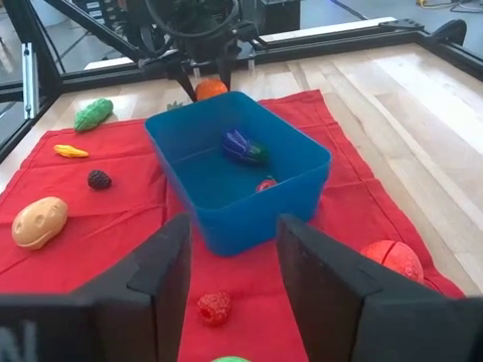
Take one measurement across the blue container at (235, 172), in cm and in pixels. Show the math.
True size ~ 13.3 cm
Edge pixels: (180, 193), (302, 132)
Apparent size = sqrt((302 - 180)**2 + (193 - 132)**2) = 136 px
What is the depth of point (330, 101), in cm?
49.3
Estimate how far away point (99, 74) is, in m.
0.71
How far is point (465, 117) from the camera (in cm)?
40.9
